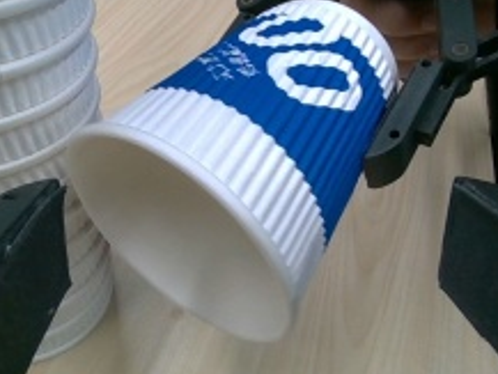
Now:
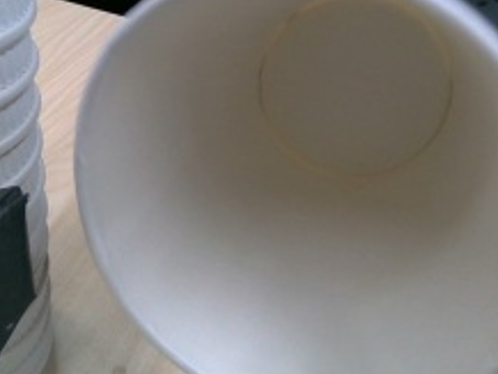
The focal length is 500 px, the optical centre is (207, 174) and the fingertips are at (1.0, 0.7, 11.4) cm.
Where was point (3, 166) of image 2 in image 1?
[66, 115]
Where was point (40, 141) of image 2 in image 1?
[98, 90]
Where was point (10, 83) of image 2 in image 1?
[70, 32]
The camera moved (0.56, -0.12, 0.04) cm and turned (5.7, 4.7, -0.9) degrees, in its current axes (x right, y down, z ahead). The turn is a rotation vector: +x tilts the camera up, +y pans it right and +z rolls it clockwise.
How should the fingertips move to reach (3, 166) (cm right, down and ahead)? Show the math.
Same point in image 1: (66, 115)
Lens distortion: small
Without the rotation = (66, 115) rotated by (-5.7, -4.7, 0.9) degrees = (22, 162)
Parallax in x = 22 - 3 = 19 px
Pixels from centre = 22 - 207 = -185 px
Depth = (focal length * move right - pixels from centre * move ahead) / parallax = (500 * 0.56 - (-185) * 0.04) / 19 = (280 - (-7.4)) / 19 = 287.4 / 19 = 15.1 cm
Right of the camera = (x - centre x) * depth / focal length = (3 - 207) * 15.1 / 500 = -6.2 cm
Down from the camera = (y - centre y) * depth / focal length = (166 - 174) * 15.1 / 500 = -0.2 cm
Offset = (right, down, depth) - fingertips = (-6.2, -0.2, 15.1) - (1.0, 0.7, 11.4) = (-7.2, -0.9, 3.7) cm
Between the fingers? no
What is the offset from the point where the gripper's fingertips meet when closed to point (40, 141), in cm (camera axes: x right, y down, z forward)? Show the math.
Same point in image 1: (98, 90)
Lens distortion: small
Without the rotation = (98, 90) rotated by (-5.7, -4.7, 0.9) degrees = (57, 137)
Parallax in x = 57 - 40 = 17 px
Pixels from centre = 57 - 207 = -150 px
Depth = (focal length * move right - pixels from centre * move ahead) / parallax = (500 * 0.56 - (-150) * 0.04) / 17 = (280 - (-6)) / 17 = 286 / 17 = 16.8 cm
Right of the camera = (x - centre x) * depth / focal length = (40 - 207) * 16.8 / 500 = -5.6 cm
Down from the camera = (y - centre y) * depth / focal length = (141 - 174) * 16.8 / 500 = -1.1 cm
Offset = (right, down, depth) - fingertips = (-5.6, -1.1, 16.8) - (1.0, 0.7, 11.4) = (-6.6, -1.8, 5.4) cm
Between the fingers? no
